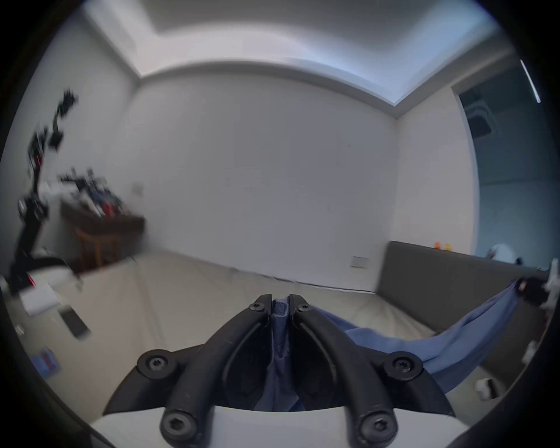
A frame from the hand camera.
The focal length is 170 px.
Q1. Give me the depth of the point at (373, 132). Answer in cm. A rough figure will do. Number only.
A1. 129

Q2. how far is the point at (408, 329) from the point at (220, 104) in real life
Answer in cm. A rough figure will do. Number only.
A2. 228

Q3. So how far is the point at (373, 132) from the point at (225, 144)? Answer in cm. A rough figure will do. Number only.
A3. 139

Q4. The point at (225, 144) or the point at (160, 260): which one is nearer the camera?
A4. point at (160, 260)

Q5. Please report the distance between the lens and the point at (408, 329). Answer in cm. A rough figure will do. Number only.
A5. 67

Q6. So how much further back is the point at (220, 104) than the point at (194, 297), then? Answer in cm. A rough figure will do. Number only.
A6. 50

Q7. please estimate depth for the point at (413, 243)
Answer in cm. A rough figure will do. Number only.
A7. 103

